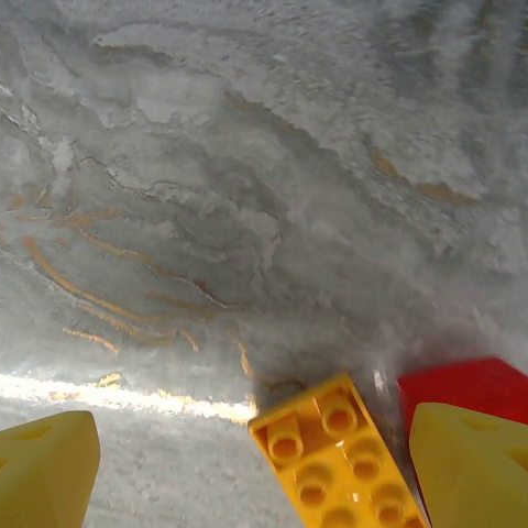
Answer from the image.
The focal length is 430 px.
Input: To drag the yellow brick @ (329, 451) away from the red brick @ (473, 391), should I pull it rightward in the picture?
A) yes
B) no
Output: B
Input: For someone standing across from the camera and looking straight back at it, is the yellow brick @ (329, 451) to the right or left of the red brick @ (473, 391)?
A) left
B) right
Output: B
